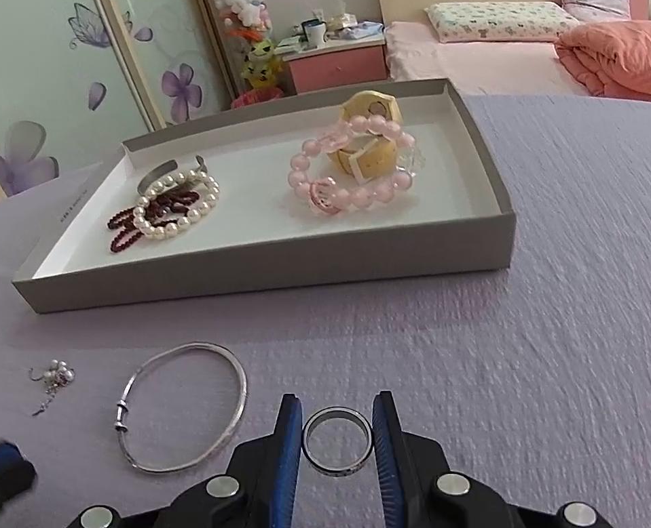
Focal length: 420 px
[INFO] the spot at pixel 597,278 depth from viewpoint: 18.3 cm.
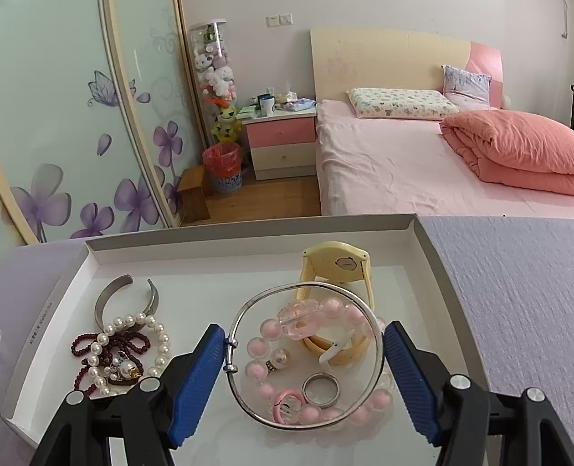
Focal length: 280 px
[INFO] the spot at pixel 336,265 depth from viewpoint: 18.5 cm.
